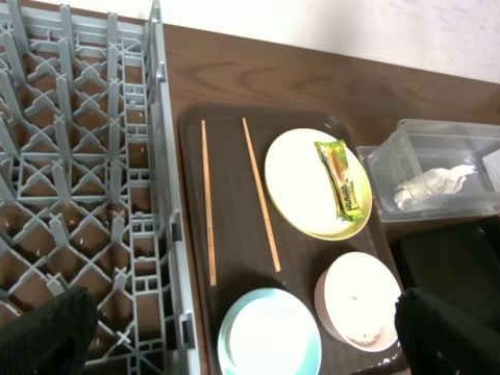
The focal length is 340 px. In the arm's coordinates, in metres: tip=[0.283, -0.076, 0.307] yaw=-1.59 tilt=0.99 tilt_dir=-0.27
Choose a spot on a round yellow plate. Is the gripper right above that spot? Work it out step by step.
Round yellow plate: at (300, 192)
Going straight down, the gripper lands at: (135, 348)
Offset right in the picture ≈ 0.210 m
Offset up in the picture ≈ 0.219 m
Picture right, in the arm's axes = (cos(yaw), sin(yaw)) = (cos(-1.59), sin(-1.59)) = (-0.019, -1.000)
Picture up, in the arm's axes = (-sin(yaw), cos(yaw)) = (1.000, -0.019)
Move = offset right × picture right + offset up × picture up = 0.210 × (-0.019, -1.000) + 0.219 × (1.000, -0.019) = (0.215, -0.214) m
New position = tip + move = (0.283, -0.076) + (0.215, -0.214) = (0.498, -0.290) m
Distance to move = √(0.215² + (-0.214)²) = 0.303 m
Lined up (within 0.02 m)? 0.303 ≥ 0.02, so no
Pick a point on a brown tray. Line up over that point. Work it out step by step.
Brown tray: at (307, 254)
Going straight down, the gripper lands at: (135, 348)
Offset right in the picture ≈ 0.217 m
Offset up in the picture ≈ 0.124 m
Picture right, in the arm's axes = (cos(yaw), sin(yaw)) = (cos(-1.59), sin(-1.59)) = (-0.019, -1.000)
Picture up, in the arm's axes = (-sin(yaw), cos(yaw)) = (1.000, -0.019)
Move = offset right × picture right + offset up × picture up = 0.217 × (-0.019, -1.000) + 0.124 × (1.000, -0.019) = (0.120, -0.219) m
New position = tip + move = (0.283, -0.076) + (0.120, -0.219) = (0.403, -0.295) m
Distance to move = √(0.120² + (-0.219)²) = 0.250 m
Lined up before the move (within 0.02 m)? 0.250 ≥ 0.02, so no
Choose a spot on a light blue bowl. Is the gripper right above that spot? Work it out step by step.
Light blue bowl: at (222, 349)
Going straight down, the gripper lands at: (135, 348)
Offset right in the picture ≈ 0.090 m
Offset up in the picture ≈ 0.001 m
Picture right, in the arm's axes = (cos(yaw), sin(yaw)) = (cos(-1.59), sin(-1.59)) = (-0.019, -1.000)
Picture up, in the arm's axes = (-sin(yaw), cos(yaw)) = (1.000, -0.019)
Move = offset right × picture right + offset up × picture up = 0.090 × (-0.019, -1.000) + 0.001 × (1.000, -0.019) = (-0.001, -0.090) m
New position = tip + move = (0.283, -0.076) + (-0.001, -0.090) = (0.282, -0.166) m
Distance to move = √((-0.001)² + (-0.090)²) = 0.090 m
Lined up (within 0.02 m)? 0.090 ≥ 0.02, so no
